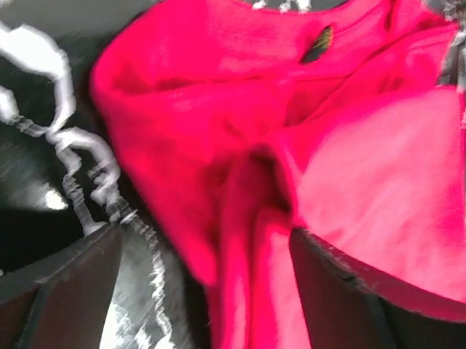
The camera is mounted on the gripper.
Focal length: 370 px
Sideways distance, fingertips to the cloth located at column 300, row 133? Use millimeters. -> right: 39 millimeters
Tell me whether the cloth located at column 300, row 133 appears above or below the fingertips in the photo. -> above
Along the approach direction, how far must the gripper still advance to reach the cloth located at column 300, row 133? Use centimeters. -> 3.3 centimeters
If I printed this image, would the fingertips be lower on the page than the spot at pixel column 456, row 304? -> no
